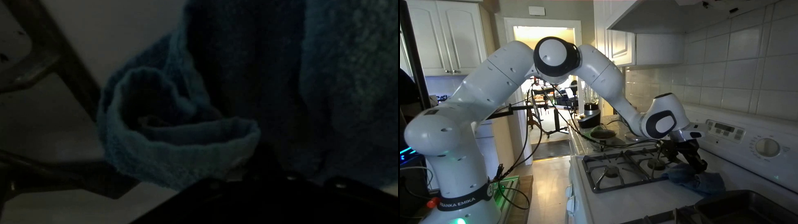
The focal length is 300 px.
[request] Assess if pixel column 119, row 213 is at a larger distance from the camera than pixel column 152, row 23. (yes/no)
[reply] Yes
[request] distance from camera to pixel column 18, row 55? No need to be exact.
[reply] 20 cm
[request] nearer the camera? pixel column 46, row 137 or pixel column 84, row 14
[reply] Pixel column 84, row 14
